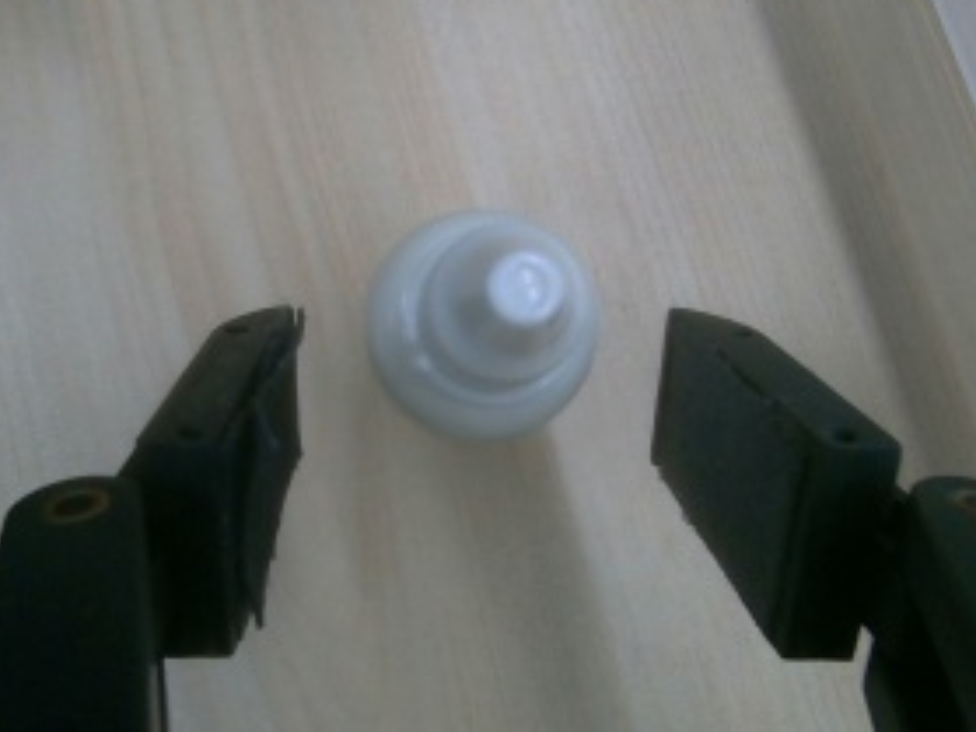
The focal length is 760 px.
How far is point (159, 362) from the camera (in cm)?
14.8
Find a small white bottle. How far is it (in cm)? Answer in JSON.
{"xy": [439, 330], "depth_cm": 14.1}
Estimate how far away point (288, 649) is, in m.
0.14
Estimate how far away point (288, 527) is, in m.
0.14
